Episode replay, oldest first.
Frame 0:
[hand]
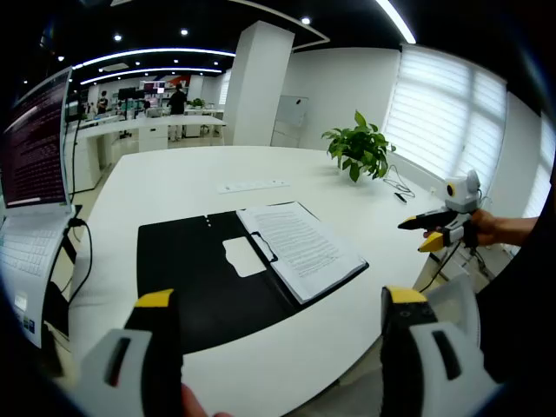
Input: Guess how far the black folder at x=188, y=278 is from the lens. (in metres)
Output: ~0.29 m.
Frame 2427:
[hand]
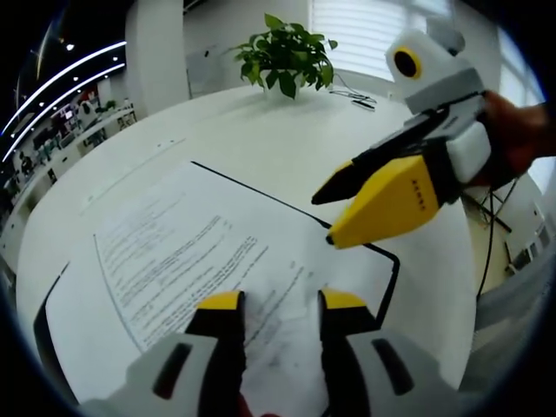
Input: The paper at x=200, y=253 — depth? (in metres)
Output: ~0.14 m.
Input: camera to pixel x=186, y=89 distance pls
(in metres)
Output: ~2.10 m.
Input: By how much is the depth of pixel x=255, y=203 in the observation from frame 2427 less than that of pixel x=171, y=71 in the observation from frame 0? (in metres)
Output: 4.59 m.
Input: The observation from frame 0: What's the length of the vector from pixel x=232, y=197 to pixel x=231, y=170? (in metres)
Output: ~0.23 m.
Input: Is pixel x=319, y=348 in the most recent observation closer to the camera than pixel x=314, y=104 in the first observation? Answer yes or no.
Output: Yes.
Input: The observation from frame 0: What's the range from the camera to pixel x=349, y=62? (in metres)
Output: ~2.09 m.
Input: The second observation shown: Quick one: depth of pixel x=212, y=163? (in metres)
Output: ~0.27 m.
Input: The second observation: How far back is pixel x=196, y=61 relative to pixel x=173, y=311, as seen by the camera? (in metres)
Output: ~2.03 m.
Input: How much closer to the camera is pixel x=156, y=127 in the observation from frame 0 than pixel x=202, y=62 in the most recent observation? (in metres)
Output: 0.46 m.
